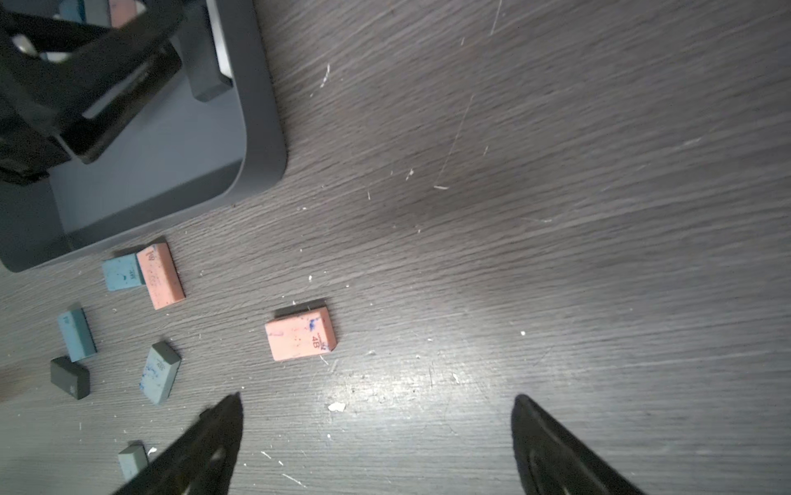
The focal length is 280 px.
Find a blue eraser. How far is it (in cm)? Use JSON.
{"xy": [72, 324], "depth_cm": 27.1}
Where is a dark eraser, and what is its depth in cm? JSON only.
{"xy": [70, 375], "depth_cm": 28.1}
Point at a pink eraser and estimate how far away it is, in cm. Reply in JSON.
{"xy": [155, 260], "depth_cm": 21.7}
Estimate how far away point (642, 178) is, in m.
0.117
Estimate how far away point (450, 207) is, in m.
0.146
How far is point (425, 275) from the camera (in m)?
0.155
